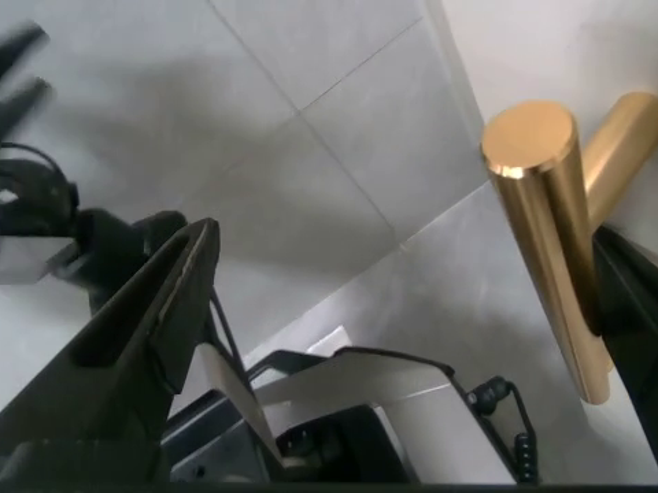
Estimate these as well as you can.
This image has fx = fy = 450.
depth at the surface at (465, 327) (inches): 29.1
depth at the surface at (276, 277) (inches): 33.8
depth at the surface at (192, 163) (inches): 25.7
